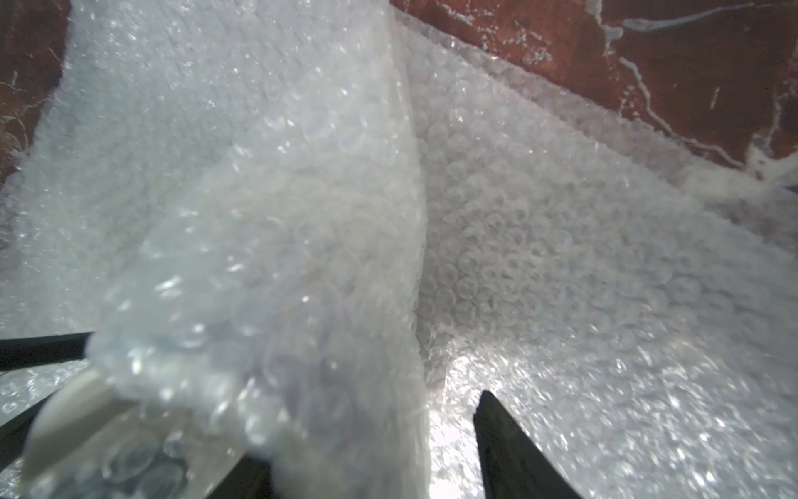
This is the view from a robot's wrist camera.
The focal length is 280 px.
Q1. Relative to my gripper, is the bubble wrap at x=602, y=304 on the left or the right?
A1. right

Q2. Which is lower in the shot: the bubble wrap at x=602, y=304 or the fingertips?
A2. the fingertips

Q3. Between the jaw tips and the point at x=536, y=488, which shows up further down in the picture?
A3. the point at x=536, y=488

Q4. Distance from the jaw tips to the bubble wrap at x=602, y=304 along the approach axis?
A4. 39 millimeters

